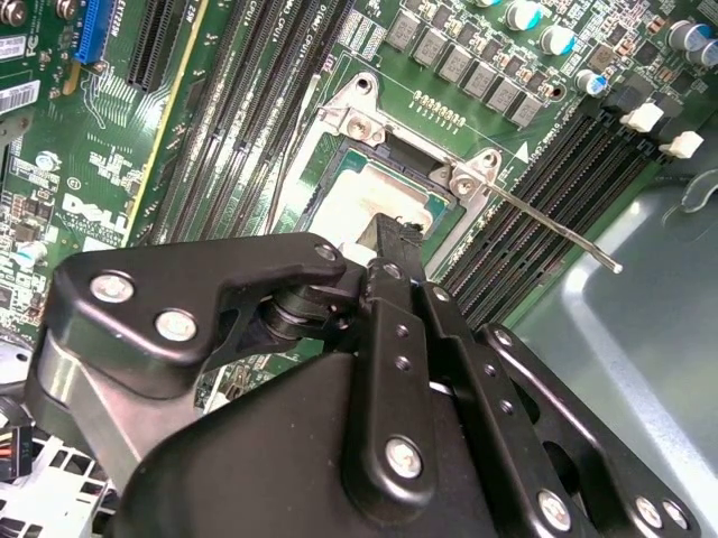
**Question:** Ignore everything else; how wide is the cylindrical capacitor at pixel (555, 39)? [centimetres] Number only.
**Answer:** 1.1

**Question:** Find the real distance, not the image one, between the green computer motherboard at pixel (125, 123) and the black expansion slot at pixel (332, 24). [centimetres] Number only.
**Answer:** 8.4

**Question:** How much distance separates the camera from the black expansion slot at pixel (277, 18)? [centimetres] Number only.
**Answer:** 14.5

